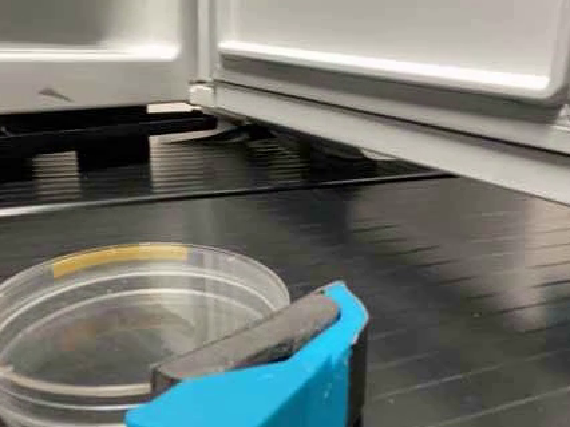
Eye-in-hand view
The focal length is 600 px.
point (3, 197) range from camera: 36.6 cm
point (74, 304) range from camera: 20.7 cm
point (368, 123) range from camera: 33.6 cm
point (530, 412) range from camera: 17.0 cm
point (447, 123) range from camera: 28.4 cm
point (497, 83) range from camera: 24.9 cm
